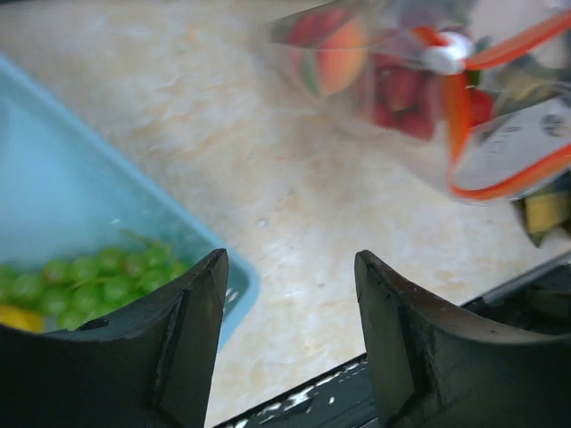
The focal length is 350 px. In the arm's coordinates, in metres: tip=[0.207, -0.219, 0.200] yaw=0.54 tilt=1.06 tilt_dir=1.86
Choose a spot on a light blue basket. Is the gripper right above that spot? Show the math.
Light blue basket: at (70, 191)
Spot straight below the gripper: (236, 261)
Error right in the image ≈ -0.118 m
Error up in the image ≈ 0.057 m
Image right, in the arm's axes = (cos(yaw), sin(yaw)) = (cos(0.54), sin(0.54)) = (0.858, 0.514)
Image up, in the arm's axes = (-sin(yaw), cos(yaw)) = (-0.514, 0.858)
Move = error right × image right + error up × image up = -0.118 × (0.858, 0.514) + 0.057 × (-0.514, 0.858) = (-0.131, -0.012) m
Target = tip + move = (0.207, -0.219) + (-0.131, -0.012) = (0.076, -0.231) m
Distance to move = √((-0.131)² + (-0.012)²) = 0.132 m
Lined up (within 0.02 m)? 0.132 ≥ 0.02, so no
